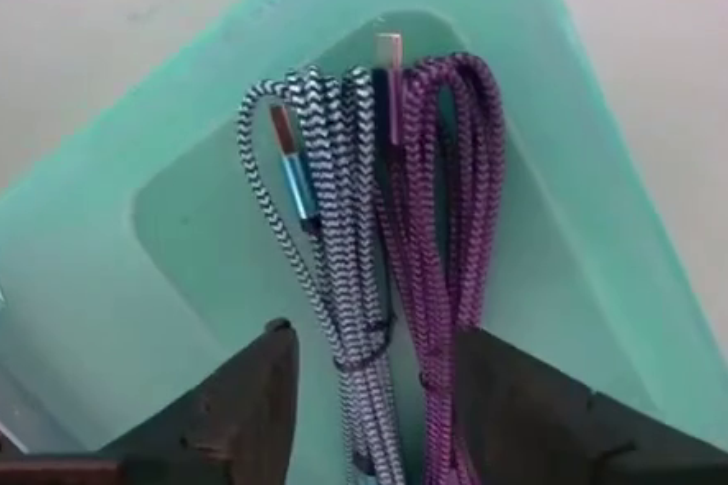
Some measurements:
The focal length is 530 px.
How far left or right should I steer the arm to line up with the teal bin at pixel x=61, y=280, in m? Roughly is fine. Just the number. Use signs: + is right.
-0.10
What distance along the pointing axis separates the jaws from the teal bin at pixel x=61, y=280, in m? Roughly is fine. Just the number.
0.06
